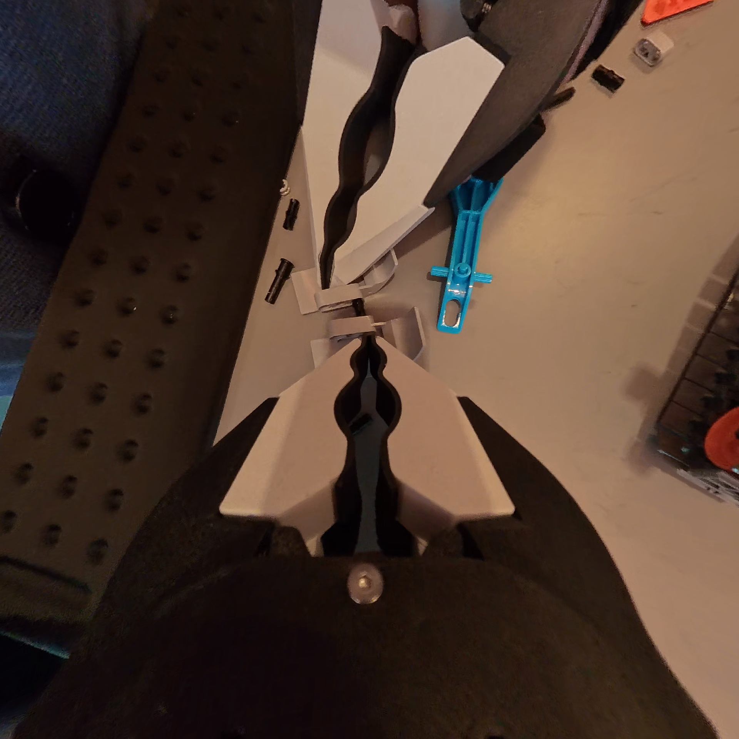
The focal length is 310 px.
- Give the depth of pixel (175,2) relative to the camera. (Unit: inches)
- Estimated at 6.9 in.
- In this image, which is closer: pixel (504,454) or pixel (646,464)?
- Closer: pixel (504,454)
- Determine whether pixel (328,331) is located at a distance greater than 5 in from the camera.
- yes
